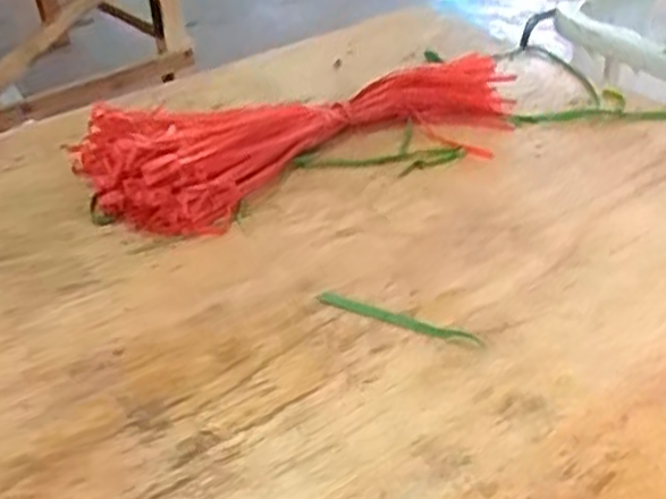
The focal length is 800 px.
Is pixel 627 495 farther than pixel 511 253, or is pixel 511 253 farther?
pixel 511 253

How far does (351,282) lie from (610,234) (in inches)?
7.00

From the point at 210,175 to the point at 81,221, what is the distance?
0.313 feet

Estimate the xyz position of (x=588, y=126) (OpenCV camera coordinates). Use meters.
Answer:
(0.206, -0.099, 0.638)

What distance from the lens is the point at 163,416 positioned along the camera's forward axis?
407mm

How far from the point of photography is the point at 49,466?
1.261 ft

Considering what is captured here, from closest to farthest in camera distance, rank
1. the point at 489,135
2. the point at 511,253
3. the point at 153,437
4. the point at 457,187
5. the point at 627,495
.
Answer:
the point at 627,495 → the point at 153,437 → the point at 511,253 → the point at 457,187 → the point at 489,135

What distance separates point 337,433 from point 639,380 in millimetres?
161

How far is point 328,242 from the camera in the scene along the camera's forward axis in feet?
1.706

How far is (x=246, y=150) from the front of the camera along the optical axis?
0.553m

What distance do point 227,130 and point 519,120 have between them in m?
0.245

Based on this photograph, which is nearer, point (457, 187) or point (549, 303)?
point (549, 303)

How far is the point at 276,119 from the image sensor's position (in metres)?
0.575

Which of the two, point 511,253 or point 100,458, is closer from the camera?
point 100,458

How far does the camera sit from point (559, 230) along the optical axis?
525mm

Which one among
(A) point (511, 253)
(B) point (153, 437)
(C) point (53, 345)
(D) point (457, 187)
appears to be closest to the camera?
(B) point (153, 437)

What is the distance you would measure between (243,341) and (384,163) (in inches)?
8.20

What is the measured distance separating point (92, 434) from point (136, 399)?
0.030m

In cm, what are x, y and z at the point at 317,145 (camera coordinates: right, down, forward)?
(-1.2, -7.8, 59.8)

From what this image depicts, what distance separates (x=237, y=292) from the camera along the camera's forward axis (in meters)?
0.482

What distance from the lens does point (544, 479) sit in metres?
0.368

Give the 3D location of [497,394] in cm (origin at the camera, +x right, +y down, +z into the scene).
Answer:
(8.5, 7.5, 40.9)

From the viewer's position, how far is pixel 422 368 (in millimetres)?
428
